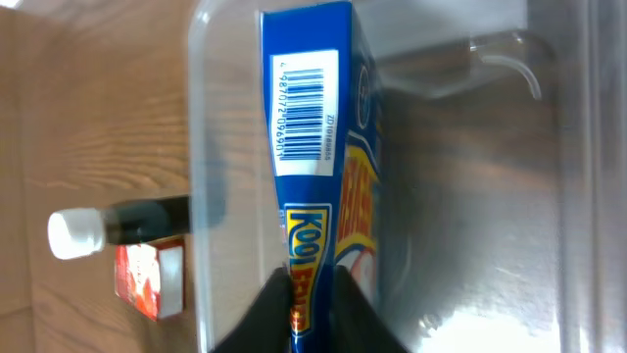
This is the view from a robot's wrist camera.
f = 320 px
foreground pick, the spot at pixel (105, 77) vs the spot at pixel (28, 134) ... the spot at pixel (105, 77)
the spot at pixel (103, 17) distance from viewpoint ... 39.2 centimetres
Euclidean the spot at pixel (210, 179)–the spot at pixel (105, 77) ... 24.1 centimetres
